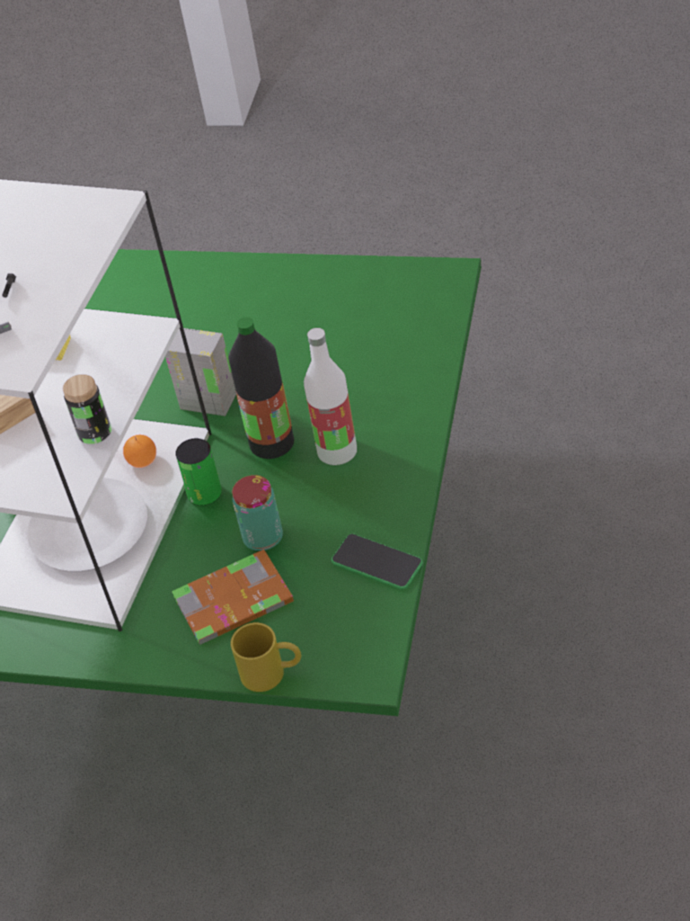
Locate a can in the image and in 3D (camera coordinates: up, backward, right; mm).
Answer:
(199, 471), at (-20, -2810, -266)

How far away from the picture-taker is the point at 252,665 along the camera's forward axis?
2.524 metres

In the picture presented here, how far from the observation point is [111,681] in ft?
8.632

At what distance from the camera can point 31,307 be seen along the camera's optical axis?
2.409 metres

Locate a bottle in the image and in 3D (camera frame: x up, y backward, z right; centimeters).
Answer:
(260, 392), at (12.4, -281.3, -15.3)

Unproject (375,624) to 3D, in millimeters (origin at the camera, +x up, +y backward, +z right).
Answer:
(-282, -2645, 53)

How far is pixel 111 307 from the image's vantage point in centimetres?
330.3

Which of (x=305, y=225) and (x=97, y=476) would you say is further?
(x=305, y=225)

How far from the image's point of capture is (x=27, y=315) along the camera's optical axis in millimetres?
2397

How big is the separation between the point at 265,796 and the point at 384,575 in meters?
0.743

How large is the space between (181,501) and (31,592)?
1.070 ft

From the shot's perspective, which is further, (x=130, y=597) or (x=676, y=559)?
(x=676, y=559)

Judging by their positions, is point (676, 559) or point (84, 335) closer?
point (84, 335)

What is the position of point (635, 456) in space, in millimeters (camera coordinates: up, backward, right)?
(10, -3720, 702)

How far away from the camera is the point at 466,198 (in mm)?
4475

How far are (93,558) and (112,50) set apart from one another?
3140 millimetres

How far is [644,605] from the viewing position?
341.8 cm

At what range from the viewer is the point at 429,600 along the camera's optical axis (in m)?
3.500

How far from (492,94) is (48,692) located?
2.422 m
